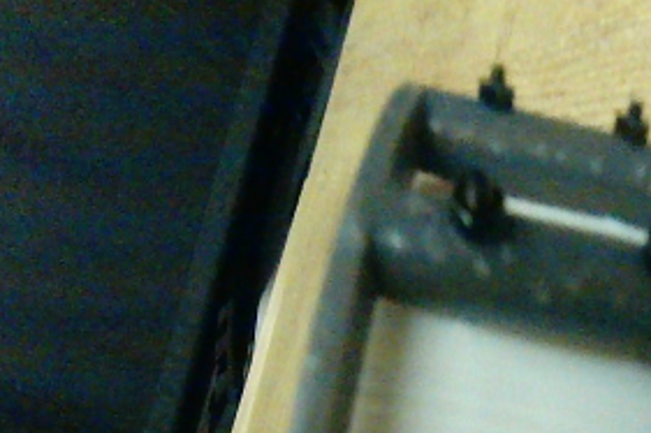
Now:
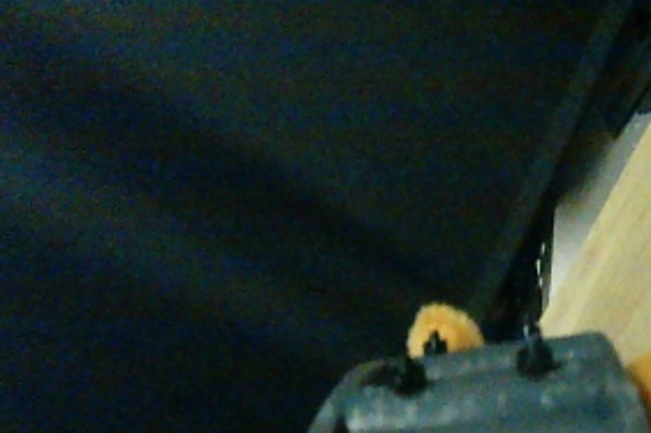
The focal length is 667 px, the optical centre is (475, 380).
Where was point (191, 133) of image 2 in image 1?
out of view
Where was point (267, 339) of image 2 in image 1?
out of view
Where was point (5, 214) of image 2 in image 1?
out of view
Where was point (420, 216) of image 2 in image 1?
[70, 353]
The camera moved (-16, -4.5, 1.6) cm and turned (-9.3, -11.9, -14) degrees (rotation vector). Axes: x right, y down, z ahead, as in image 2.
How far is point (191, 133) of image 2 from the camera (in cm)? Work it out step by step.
In image 1: out of view, so can't triangulate
Depth by eye ~ 59.4 cm
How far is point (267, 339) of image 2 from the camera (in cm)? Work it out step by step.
In image 1: out of view, so can't triangulate
Depth by eye ~ 66.4 cm
